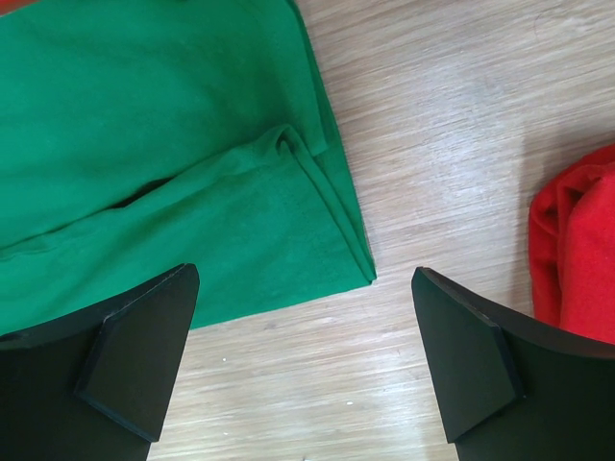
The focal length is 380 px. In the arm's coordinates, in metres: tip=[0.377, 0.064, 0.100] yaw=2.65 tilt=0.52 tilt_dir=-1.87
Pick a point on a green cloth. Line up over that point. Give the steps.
Green cloth: at (169, 136)
Spot straight below the gripper: (319, 212)
Offset right in the picture ≈ -0.086 m
Offset up in the picture ≈ 0.042 m
Picture right, in the arm's axes = (cos(yaw), sin(yaw)) = (cos(2.65), sin(2.65)) = (-0.882, 0.472)
Picture up, in the arm's axes = (-sin(yaw), cos(yaw)) = (-0.472, -0.882)
Move = offset right × picture right + offset up × picture up = -0.086 × (-0.882, 0.472) + 0.042 × (-0.472, -0.882) = (0.056, -0.078) m
New position = tip + move = (0.377, 0.064) + (0.056, -0.078) = (0.433, -0.014) m
Distance to move = √(0.056² + (-0.078)²) = 0.096 m
Lined up before the move (within 0.02 m)? 0.096 ≥ 0.02, so no
